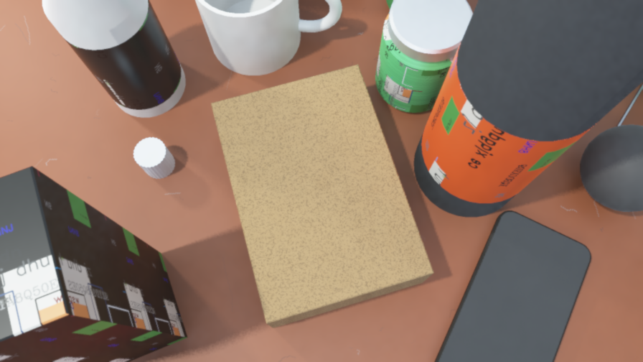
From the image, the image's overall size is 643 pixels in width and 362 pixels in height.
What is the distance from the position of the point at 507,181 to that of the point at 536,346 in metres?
0.134

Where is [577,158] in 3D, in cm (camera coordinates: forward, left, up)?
(44.6, -21.5, 1.9)

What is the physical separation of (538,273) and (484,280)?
42 millimetres

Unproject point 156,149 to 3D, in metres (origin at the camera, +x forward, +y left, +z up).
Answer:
(0.422, 0.131, 0.025)

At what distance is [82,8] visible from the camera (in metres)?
0.334

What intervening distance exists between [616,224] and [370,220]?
0.208 metres

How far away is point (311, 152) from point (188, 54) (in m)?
0.170

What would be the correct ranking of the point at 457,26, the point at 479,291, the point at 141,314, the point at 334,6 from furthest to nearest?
the point at 334,6 → the point at 479,291 → the point at 457,26 → the point at 141,314

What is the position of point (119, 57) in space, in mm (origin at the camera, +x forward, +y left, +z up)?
(375, 143, 87)

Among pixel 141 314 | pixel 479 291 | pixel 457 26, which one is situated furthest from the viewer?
pixel 479 291

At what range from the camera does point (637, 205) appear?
0.389 m

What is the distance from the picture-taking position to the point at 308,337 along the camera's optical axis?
40.0cm

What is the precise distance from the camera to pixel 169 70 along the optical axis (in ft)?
1.407

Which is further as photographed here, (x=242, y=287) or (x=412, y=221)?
(x=242, y=287)

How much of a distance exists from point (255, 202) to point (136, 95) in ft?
0.449

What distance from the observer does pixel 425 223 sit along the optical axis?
429 mm

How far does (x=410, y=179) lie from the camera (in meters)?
0.441

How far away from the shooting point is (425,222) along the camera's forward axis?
429 mm

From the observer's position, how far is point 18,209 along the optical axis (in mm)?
229

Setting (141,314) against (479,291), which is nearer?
(141,314)

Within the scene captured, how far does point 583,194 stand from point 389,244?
0.182 meters

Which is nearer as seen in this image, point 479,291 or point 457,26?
point 457,26

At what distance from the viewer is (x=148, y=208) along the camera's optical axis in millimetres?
435
